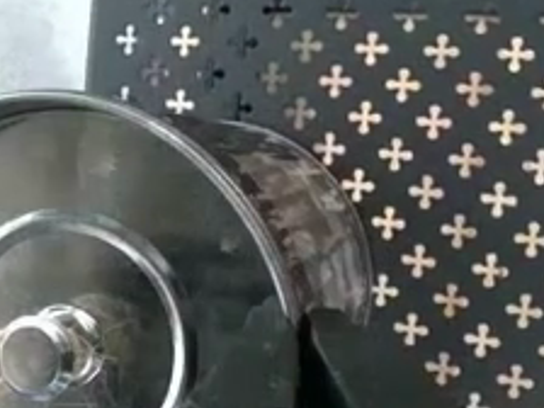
camera proximity the silver holder near (83, 329) vs the surface at (270, 338): surface at (270, 338)
proximity winner the surface at (236, 297) vs the surface at (528, 372): surface at (236, 297)
the surface at (265, 18) z distance from camera (cm): 17.4
camera-to-surface at (207, 23) distance (cm): 17.9
direct distance the silver holder near (83, 329)–the surface at (270, 338) (cm): 4.5
